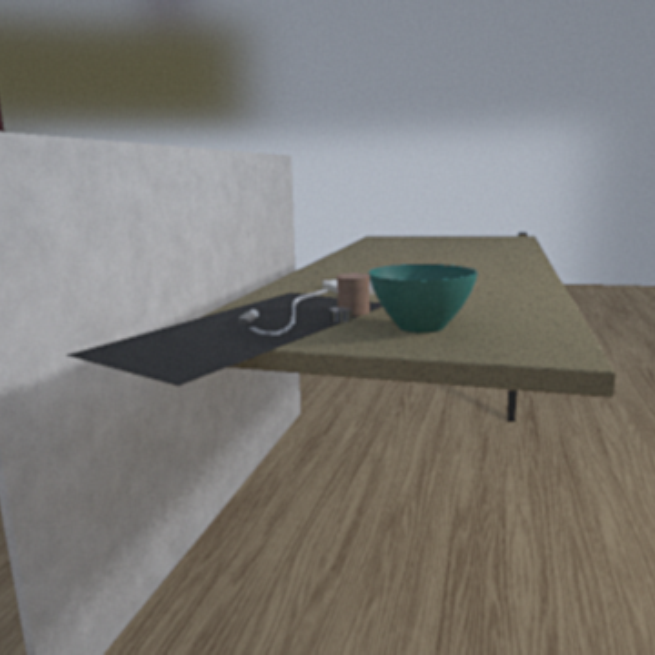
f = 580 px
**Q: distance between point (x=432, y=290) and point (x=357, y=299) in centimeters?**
approximately 17.9 cm

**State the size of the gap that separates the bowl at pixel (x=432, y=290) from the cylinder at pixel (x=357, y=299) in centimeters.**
approximately 4.2 cm

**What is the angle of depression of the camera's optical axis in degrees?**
approximately 14 degrees

